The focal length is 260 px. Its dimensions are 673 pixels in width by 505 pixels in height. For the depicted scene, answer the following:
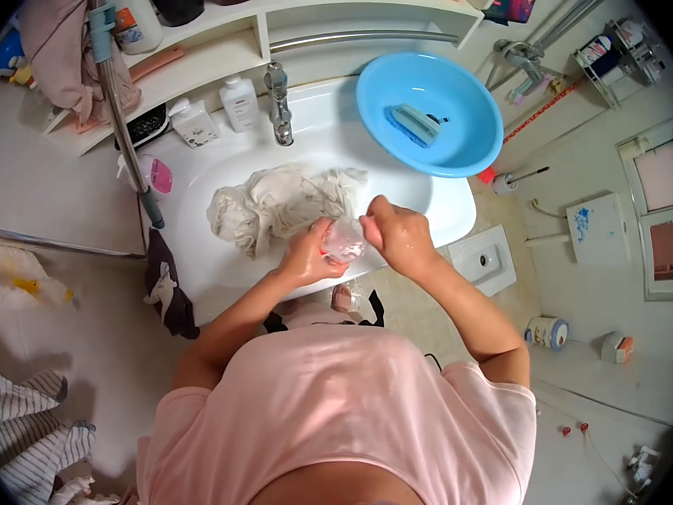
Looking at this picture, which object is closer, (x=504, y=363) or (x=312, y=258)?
(x=504, y=363)

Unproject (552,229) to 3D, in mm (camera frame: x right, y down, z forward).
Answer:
(1465, -162, 1280)

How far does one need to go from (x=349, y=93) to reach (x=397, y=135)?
0.168m

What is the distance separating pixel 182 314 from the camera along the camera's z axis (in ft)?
1.569

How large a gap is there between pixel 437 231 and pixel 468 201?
13.0cm

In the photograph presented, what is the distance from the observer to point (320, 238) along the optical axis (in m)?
0.396

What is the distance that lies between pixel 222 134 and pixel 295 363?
54.0cm

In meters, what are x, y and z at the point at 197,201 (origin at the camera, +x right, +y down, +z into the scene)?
(-0.331, -0.123, 0.546)

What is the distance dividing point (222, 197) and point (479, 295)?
2.011ft

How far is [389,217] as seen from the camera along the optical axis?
31.7 cm

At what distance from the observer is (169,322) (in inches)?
18.32

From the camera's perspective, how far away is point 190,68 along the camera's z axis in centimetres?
27.7

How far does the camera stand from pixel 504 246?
147.2 cm

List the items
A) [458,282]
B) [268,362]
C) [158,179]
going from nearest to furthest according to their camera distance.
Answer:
[268,362], [458,282], [158,179]

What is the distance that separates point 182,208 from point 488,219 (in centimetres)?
175.4

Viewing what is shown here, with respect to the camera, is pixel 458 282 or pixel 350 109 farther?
pixel 350 109

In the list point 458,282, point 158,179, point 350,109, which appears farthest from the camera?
point 350,109

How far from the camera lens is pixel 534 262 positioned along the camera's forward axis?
1.468 metres

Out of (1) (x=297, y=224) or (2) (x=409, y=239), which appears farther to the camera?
(1) (x=297, y=224)

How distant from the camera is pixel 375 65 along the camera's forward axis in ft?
1.611

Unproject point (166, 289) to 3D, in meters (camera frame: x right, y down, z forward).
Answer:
(-0.355, 0.076, 0.452)

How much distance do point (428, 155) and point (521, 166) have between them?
1241 millimetres

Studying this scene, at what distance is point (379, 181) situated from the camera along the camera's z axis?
683 mm
